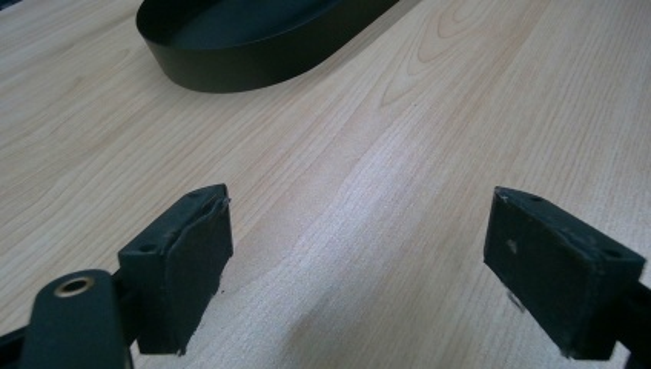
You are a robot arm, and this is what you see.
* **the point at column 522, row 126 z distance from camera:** 162 mm
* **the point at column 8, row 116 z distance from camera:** 236 mm
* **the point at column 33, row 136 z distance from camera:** 217 mm
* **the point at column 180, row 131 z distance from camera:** 197 mm
